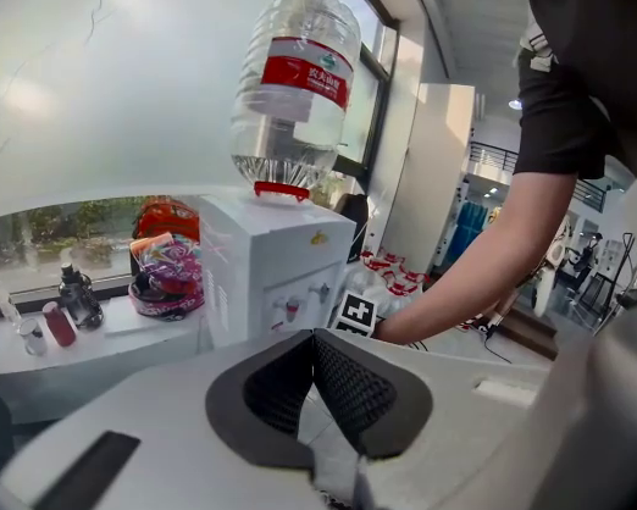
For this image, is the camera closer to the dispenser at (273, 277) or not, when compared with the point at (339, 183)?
Yes
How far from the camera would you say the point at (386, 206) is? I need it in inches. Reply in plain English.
Seen from the camera, the point at (386, 206) lies at a depth of 55.8 in.
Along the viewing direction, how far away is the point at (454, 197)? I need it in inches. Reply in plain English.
The depth of the point at (454, 197) is 42.2 in.
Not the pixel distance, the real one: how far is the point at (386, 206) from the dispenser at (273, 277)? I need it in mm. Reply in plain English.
Going straight from the point at (386, 206) to the dispenser at (273, 277) covers 1335 mm.
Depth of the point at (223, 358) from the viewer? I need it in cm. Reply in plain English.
Seen from the camera, the point at (223, 358) lies at a depth of 6.9 cm.
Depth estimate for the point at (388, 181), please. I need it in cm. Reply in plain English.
Measured from the camera, the point at (388, 181) is 135.6 cm away.
